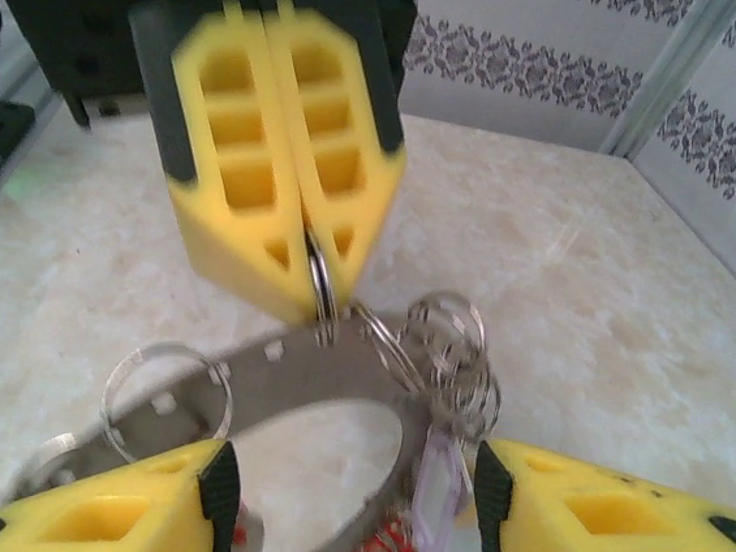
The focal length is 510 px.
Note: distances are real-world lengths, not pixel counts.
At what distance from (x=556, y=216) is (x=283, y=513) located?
1.427ft

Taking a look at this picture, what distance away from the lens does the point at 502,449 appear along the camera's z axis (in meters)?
0.084

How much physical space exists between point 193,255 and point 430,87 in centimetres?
65.0

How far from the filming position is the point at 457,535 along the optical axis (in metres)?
0.272

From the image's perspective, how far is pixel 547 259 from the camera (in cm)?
49.2

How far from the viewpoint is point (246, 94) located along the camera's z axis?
0.342 ft

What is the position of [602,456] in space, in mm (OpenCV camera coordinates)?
(153, 118, 336)

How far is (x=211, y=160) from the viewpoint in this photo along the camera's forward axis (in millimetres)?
100

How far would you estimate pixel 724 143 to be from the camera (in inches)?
25.31

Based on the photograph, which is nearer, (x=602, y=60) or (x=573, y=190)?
(x=573, y=190)

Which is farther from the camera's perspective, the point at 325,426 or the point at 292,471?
the point at 325,426

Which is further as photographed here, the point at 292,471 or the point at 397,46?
the point at 292,471

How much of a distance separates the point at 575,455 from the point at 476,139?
1.426ft

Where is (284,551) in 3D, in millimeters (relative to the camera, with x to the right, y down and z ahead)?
(-40, 132, 243)

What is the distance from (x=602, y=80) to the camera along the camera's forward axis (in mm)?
724

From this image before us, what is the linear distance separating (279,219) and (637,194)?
0.676 metres

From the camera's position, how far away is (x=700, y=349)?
0.452m

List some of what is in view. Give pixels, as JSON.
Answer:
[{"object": "keyring", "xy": [323, 283]}, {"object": "pale lilac tag", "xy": [434, 495]}]
